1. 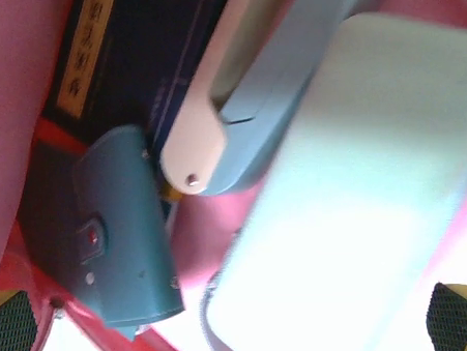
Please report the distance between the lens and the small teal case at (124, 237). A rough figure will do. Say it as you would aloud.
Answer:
two hundred twenty-five millimetres
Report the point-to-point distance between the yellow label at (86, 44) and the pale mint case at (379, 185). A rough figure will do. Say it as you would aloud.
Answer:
two hundred seventeen millimetres
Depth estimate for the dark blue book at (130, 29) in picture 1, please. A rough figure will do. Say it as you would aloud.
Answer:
two hundred fifty millimetres
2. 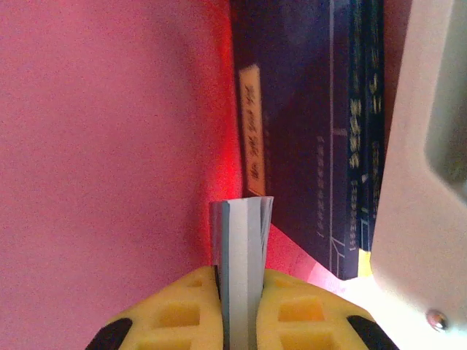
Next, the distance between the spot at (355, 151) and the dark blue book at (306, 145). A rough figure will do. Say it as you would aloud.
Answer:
thirty-one millimetres
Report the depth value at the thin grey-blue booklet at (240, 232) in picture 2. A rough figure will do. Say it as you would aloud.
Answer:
seventy-two millimetres
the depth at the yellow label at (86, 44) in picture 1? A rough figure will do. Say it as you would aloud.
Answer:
two hundred seventy-two millimetres
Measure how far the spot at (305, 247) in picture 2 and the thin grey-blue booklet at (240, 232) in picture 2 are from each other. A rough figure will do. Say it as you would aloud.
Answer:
ninety-six millimetres
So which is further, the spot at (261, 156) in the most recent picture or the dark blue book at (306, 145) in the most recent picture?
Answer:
the spot at (261, 156) in the most recent picture
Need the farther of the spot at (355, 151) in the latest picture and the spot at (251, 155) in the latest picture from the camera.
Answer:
the spot at (251, 155) in the latest picture
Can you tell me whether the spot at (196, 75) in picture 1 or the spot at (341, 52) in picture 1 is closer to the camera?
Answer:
the spot at (341, 52) in picture 1
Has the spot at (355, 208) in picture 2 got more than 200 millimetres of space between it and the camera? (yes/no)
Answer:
no
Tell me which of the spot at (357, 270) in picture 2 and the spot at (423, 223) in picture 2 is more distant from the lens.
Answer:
the spot at (357, 270) in picture 2
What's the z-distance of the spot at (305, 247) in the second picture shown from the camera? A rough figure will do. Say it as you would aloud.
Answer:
one hundred fifty-seven millimetres
